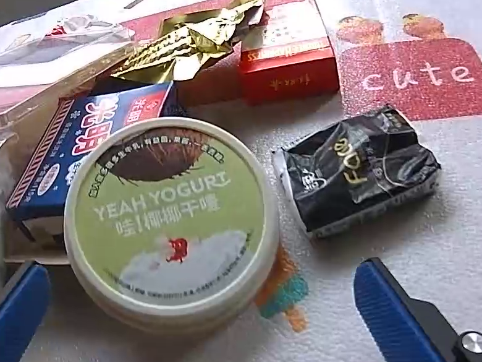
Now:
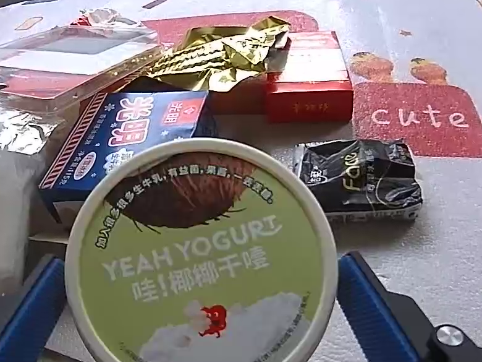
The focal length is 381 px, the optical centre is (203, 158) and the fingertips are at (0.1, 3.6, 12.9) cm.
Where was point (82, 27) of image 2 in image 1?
[56, 37]
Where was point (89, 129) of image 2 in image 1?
[55, 140]
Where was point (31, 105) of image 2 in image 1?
out of view
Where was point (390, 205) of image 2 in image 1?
[407, 184]
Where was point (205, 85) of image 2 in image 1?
[170, 75]
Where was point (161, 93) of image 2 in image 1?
[126, 92]
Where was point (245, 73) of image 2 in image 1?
[211, 56]
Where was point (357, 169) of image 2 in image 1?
[355, 156]
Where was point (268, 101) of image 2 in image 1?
[244, 82]
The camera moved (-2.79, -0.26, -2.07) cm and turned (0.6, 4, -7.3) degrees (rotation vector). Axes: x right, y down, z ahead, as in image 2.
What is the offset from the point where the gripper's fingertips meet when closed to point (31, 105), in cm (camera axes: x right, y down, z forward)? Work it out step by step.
Match in image 1: out of view, so can't triangulate
Depth ≈ 18.1 cm
Right of the camera ≈ -8.8 cm
Down from the camera ≈ -2.7 cm
From the fingertips = (right, down, depth) - fingertips = (-8.8, -2.7, 18.1) - (0.1, 3.6, 12.9) = (-8.9, -6.3, 5.2) cm
Would the fingertips close on that exact spot? no
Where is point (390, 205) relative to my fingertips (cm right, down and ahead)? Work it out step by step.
Match in image 1: (407, 184)
Lens distortion: too large to triangulate
Depth ≈ 16.4 cm
Right of the camera ≈ 8.8 cm
Down from the camera ≈ 2.2 cm
From the fingertips = (right, down, depth) - fingertips = (8.8, 2.2, 16.4) - (0.1, 3.6, 12.9) = (8.7, -1.4, 3.5) cm
Would the fingertips close on that exact spot? no
